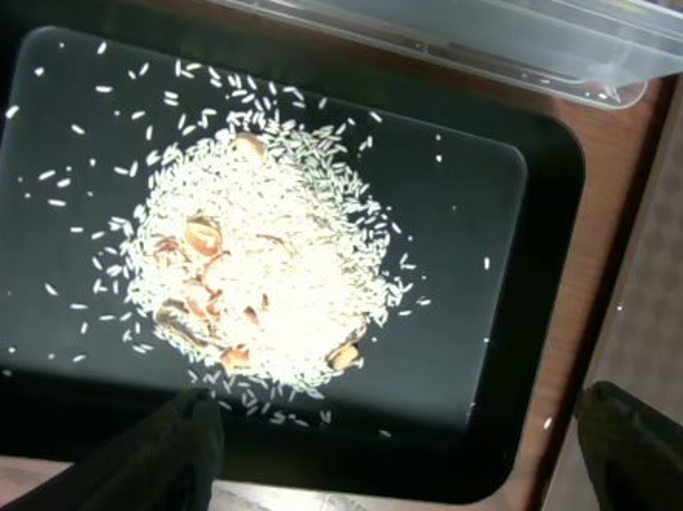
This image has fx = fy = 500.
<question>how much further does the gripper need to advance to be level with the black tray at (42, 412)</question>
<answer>Roughly 9.8 cm.</answer>
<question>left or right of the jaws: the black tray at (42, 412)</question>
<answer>Easy: left.</answer>
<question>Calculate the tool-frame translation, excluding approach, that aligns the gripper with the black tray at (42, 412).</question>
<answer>Go 16.2 cm left and 10.3 cm down.</answer>
